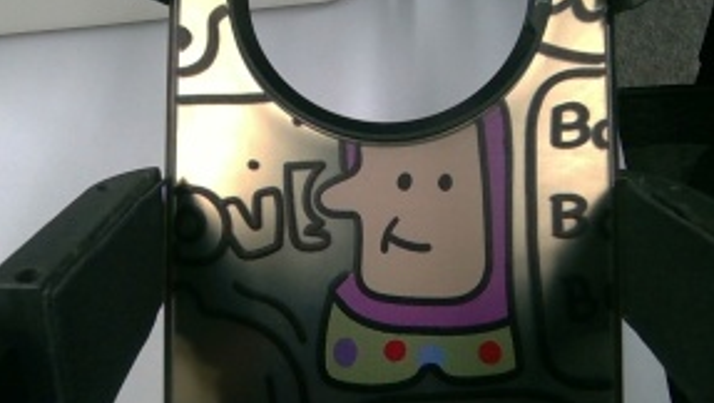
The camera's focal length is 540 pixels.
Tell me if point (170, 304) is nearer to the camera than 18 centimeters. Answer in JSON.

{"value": true}

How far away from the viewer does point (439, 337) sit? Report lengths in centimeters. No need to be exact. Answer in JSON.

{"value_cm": 9}

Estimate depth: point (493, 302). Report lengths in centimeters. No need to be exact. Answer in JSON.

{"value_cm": 9}

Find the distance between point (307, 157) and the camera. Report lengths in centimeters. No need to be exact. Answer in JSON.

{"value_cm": 9}

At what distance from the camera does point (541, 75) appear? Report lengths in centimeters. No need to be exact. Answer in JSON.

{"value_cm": 9}

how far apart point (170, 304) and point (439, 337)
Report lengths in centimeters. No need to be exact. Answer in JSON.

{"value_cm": 4}

